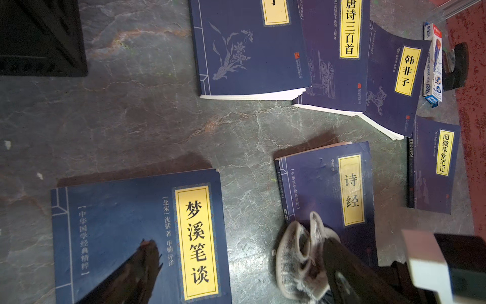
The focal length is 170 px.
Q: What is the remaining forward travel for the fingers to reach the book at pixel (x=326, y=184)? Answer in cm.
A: approx. 13 cm
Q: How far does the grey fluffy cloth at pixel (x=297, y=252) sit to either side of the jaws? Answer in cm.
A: 6 cm right
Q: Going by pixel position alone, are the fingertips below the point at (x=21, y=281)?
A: no
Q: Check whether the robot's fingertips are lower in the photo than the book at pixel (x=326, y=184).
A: yes
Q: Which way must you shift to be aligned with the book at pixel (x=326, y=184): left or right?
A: right
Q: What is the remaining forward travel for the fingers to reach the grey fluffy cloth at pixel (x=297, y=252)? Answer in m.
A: approx. 0.06 m
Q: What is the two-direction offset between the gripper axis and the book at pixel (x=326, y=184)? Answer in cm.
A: 12 cm right; 6 cm down
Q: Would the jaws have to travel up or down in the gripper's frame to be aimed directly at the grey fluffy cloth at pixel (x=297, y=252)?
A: down
